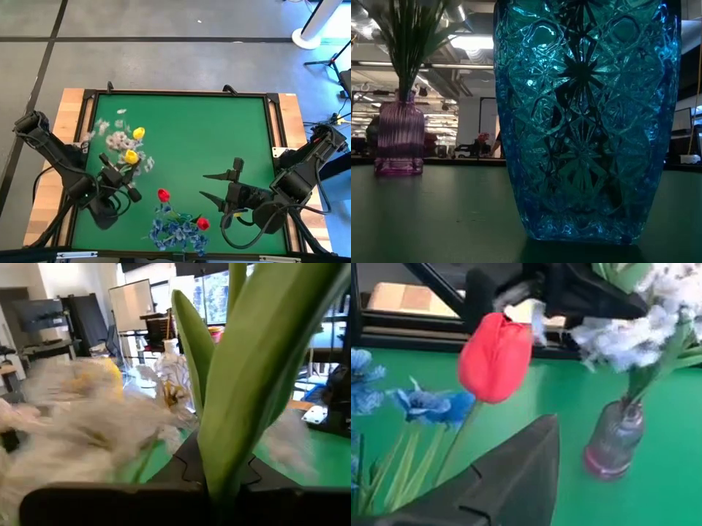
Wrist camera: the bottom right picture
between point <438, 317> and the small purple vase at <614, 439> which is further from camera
point <438, 317>
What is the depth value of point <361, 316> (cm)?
67.0
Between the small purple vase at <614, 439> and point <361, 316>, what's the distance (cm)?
43.1
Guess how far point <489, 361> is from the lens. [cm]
22.9
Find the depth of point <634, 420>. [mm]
472
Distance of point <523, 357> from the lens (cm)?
23.6
